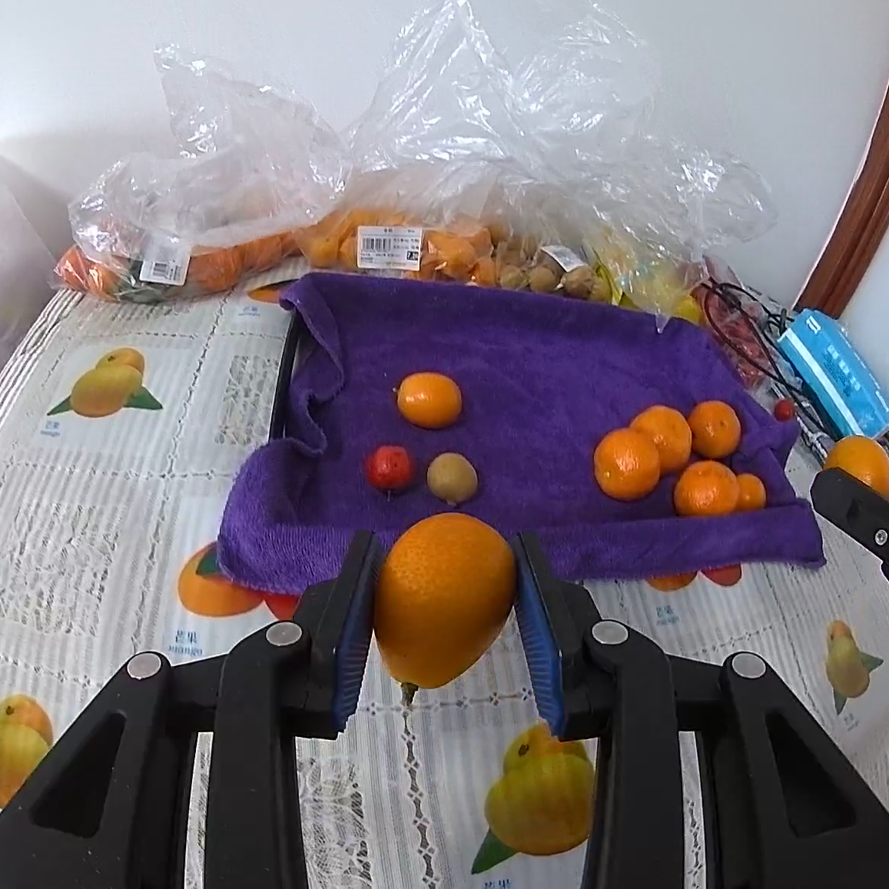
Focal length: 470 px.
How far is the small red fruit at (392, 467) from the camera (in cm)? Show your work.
Real size ≈ 2.4 cm
Edge pixels: (365, 471), (413, 465)
Size in the image = √((413 − 365)² + (471 − 465)²) = 48 px
Distance = focal length × real size ÷ size in the image = 470 × 2.4 ÷ 48 = 23.5 cm
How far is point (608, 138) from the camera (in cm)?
24.4
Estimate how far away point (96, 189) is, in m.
0.231
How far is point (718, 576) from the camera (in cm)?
24.6
